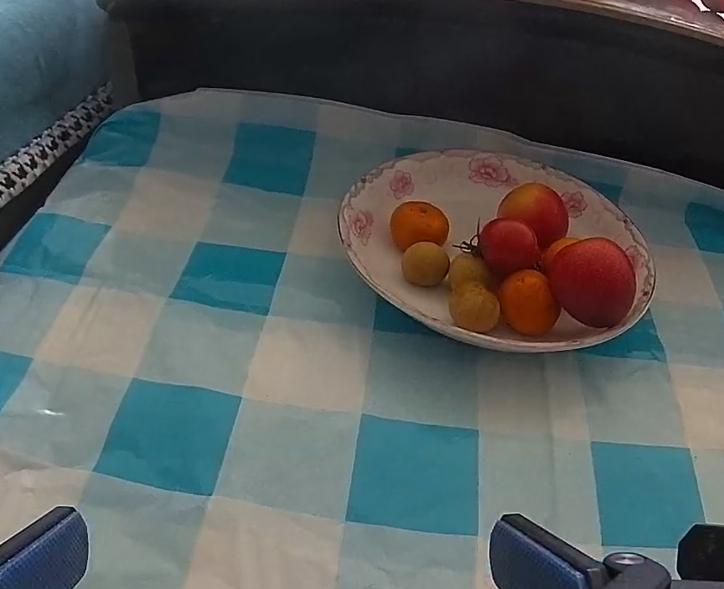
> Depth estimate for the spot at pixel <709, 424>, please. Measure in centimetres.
Roughly 28.8 centimetres.
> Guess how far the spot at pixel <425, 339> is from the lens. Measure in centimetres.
Roughly 32.7 centimetres.
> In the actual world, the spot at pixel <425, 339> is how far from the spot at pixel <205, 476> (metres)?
Roughly 0.135 metres.
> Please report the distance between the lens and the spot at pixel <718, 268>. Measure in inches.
Roughly 15.3 inches.
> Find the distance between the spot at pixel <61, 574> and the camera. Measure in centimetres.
Roughly 11.1 centimetres.
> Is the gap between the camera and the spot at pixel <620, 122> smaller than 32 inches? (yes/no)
Yes.
